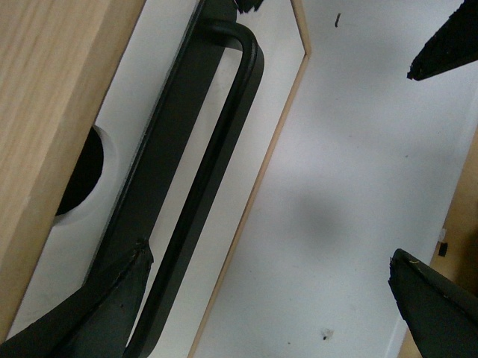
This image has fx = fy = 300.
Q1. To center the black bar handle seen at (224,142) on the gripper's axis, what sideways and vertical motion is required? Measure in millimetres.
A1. Move 15 mm left and 21 mm up to align with the black bar handle seen at (224,142).

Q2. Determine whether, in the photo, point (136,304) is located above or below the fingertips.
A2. In the photo, point (136,304) is below the fingertips.

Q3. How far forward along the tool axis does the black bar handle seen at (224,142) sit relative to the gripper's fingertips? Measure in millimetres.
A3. 42 mm or so.

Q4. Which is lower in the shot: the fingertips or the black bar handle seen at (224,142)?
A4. In the shot, the fingertips appear lower than the black bar handle seen at (224,142).

